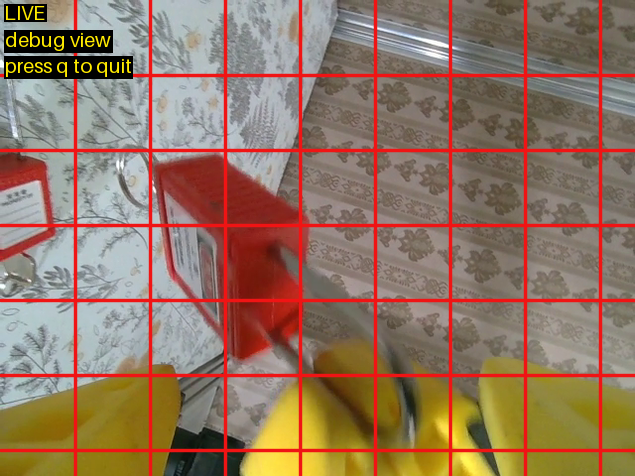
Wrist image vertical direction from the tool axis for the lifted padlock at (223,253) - up
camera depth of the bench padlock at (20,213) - 19.5 centimeters
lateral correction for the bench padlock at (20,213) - left
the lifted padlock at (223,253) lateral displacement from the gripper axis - left 2.4 centimeters
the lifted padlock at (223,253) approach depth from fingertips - 0.9 centimeters
